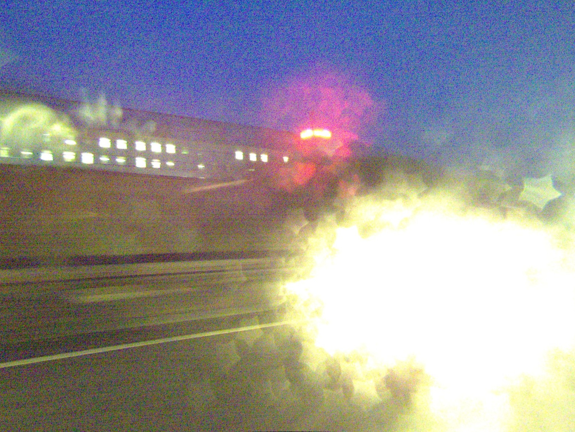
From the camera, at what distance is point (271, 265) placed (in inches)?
260

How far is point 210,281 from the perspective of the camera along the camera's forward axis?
22.7 ft

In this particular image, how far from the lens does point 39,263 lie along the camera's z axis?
5.55 m

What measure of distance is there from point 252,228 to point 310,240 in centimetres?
149

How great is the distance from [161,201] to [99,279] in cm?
184

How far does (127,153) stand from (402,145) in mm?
77616

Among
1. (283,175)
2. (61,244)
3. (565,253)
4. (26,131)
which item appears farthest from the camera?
(26,131)

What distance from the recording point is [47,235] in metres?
5.63

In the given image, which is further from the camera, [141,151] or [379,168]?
[141,151]

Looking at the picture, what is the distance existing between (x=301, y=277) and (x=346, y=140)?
319 centimetres

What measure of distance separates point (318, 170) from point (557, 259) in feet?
16.7

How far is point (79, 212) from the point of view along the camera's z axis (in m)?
5.84

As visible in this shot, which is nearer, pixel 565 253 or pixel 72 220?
pixel 565 253

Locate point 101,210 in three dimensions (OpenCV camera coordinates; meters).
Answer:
(-3.12, -0.09, 5.97)

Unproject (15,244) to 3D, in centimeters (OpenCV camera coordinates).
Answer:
(-413, 42, 542)

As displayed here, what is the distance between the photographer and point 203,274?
5.83 metres

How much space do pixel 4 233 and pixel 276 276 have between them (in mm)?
4648

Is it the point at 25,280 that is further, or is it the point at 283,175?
the point at 283,175

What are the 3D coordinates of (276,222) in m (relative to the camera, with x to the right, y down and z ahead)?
(-0.25, 0.13, 7.63)

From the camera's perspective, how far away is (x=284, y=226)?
304 inches

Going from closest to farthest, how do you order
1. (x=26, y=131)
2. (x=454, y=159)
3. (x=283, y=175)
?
(x=283, y=175) → (x=454, y=159) → (x=26, y=131)

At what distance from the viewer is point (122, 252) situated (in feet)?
20.2

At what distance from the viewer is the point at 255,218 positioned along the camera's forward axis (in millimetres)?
7374
